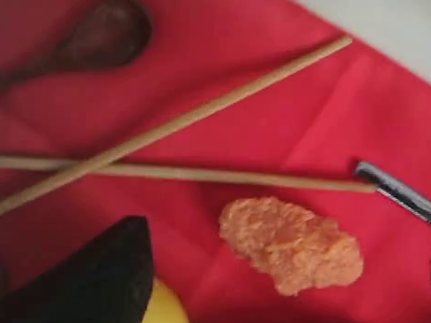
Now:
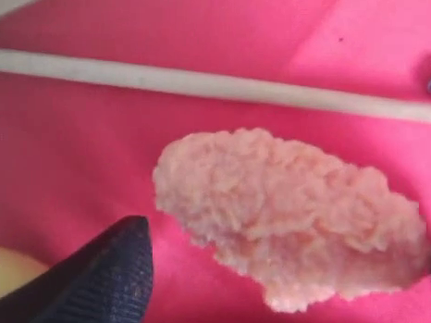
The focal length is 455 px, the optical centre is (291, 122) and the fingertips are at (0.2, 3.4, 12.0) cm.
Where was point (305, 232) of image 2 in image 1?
[295, 248]
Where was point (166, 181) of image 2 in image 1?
[226, 223]
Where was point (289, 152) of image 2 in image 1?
[287, 209]
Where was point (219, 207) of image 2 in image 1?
[253, 236]
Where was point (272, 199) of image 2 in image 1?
[279, 232]
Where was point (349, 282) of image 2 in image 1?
[318, 275]
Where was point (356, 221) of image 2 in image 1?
[321, 244]
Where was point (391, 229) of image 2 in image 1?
[339, 249]
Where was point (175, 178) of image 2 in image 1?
[231, 221]
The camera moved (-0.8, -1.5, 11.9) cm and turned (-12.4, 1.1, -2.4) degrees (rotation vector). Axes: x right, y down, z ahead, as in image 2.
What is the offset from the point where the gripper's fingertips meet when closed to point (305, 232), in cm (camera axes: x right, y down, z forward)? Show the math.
In image 1: (295, 248)
Lens distortion: small
Corrected for the turn = (295, 248) rotated by (12.4, -1.1, 2.4) degrees = (283, 146)
Disparity in y = 146 - 232 = -86 px
Pixels from centre = 146 - 122 = 24 px
Depth = (focal length × move down - pixels from centre × move ahead) / disparity = (455 × (-1.5) - 24 × 11.9) / (-86) = (-682.5 - 285.6) / (-86) = -968.1 / (-86) = 11.3 cm
Right of the camera = (x - centre x) × depth / focal length = (305 - 291) × 11.3 / 455 = 0.3 cm
Down from the camera = (y - centre y) × depth / focal length = (232 - 122) × 11.3 / 455 = 2.7 cm
From the fingertips = (right, down, depth) - fingertips = (0.3, 2.7, 11.3) - (0.2, 3.4, 12.0) = (0.1, -0.7, -0.7) cm
If I closed now, would that point be between the fingertips? yes
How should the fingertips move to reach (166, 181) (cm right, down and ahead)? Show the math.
In image 1: (226, 223)
Lens distortion: small
Corrected for the turn = (226, 223) rotated by (12.4, -1.1, 2.4) degrees = (217, 120)
Disparity in y = 120 - 181 = -61 px
Pixels from centre = 120 - 122 = -2 px
Depth = (focal length × move down - pixels from centre × move ahead) / disparity = (455 × (-1.5) - (-2) × 11.9) / (-61) = (-682.5 - (-23.8)) / (-61) = -658.7 / (-61) = 10.8 cm
Right of the camera = (x - centre x) × depth / focal length = (166 - 291) × 10.8 / 455 = -3.0 cm
Down from the camera = (y - centre y) × depth / focal length = (181 - 122) × 10.8 / 455 = 1.4 cm
From the fingertips = (right, down, depth) - fingertips = (-3.0, 1.4, 10.8) - (0.2, 3.4, 12.0) = (-3.2, -2.0, -1.2) cm
If I closed now, would that point be between the fingertips? no
